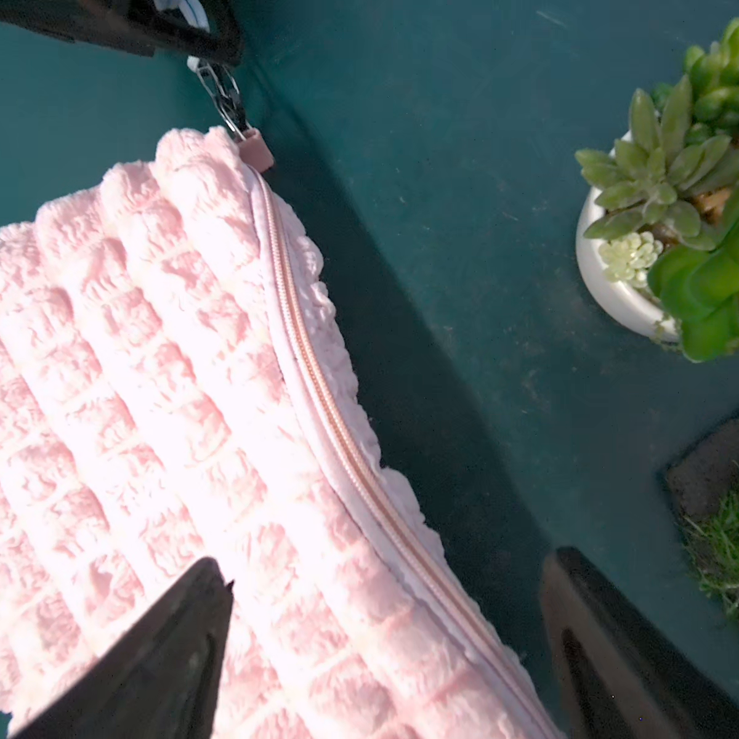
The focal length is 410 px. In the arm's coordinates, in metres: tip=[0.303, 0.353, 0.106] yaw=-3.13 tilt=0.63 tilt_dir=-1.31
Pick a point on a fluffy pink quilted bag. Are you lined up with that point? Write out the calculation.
Fluffy pink quilted bag: at (115, 396)
Where the gripper would land if lowered straight down: (392, 548)
Gap right in the picture ≈ -0.101 m
Gap up in the picture ≈ 0.042 m
Picture right, in the arm's axes = (cos(yaw), sin(yaw)) = (cos(-3.13), sin(-3.13)) = (-1.000, -0.012)
Picture up, in the arm's axes = (-sin(yaw), cos(yaw)) = (0.012, -1.000)
Move = gap right × picture right + gap up × picture up = -0.101 × (-1.000, -0.012) + 0.042 × (0.012, -1.000) = (0.102, -0.041) m
New position = tip + move = (0.303, 0.353) + (0.102, -0.041) = (0.405, 0.312) m
Length of the move = √(0.102² + (-0.041)²) = 0.110 m
Lined up (within 0.02 m)? 0.110 ≥ 0.02, so no
